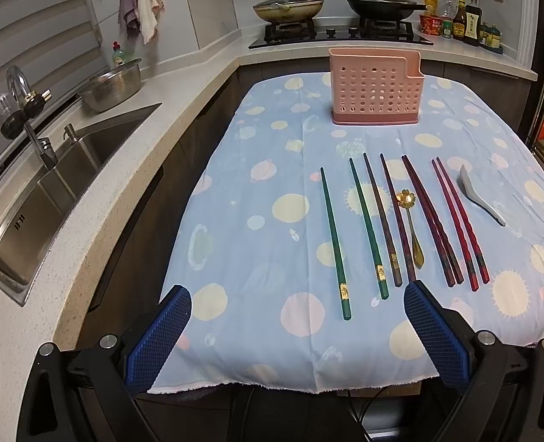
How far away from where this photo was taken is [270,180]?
40.1 centimetres

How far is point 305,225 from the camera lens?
1.088 feet

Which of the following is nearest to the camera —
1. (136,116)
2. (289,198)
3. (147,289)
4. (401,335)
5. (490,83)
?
(401,335)

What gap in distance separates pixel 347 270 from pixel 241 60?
34.03 inches

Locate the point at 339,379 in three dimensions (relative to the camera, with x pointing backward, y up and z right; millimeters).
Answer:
(-226, -163, 65)

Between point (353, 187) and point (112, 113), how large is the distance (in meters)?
0.784

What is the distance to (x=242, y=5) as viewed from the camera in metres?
1.071

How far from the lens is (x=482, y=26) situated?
2.245 feet

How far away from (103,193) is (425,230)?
482 millimetres

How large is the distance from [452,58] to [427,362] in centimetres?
101.2

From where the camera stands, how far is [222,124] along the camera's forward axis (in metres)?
0.762

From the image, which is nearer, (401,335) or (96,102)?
(401,335)

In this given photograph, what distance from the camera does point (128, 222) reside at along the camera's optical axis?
372 mm

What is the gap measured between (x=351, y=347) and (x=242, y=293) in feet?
0.431

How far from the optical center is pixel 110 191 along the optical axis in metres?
0.360

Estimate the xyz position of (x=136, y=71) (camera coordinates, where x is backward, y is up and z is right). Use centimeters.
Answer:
(-73.7, 52.4, -50.6)

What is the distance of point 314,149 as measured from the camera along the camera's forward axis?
1.422ft

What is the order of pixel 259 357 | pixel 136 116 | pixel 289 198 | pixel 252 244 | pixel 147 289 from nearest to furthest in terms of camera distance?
pixel 259 357, pixel 252 244, pixel 289 198, pixel 147 289, pixel 136 116

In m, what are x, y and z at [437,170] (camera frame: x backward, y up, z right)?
(-0.352, 0.079, 0.264)

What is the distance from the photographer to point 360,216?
32.6 cm

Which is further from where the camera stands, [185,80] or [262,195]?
[185,80]

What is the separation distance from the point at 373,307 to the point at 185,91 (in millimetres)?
670

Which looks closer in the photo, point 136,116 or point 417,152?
point 417,152
